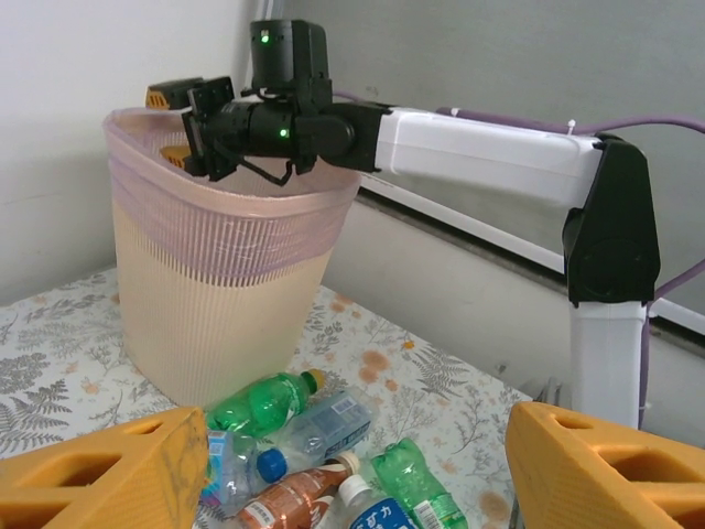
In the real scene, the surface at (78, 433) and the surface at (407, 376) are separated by 0.451 m, point to point.
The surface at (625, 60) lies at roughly 0.628 m from the camera.
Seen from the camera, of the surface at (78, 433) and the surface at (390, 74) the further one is the surface at (390, 74).
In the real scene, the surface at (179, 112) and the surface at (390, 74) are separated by 0.416 m, point to point.
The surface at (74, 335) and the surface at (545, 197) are 0.597 m apart.
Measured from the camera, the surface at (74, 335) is 0.581 m away.
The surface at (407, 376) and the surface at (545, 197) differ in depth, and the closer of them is the surface at (545, 197).
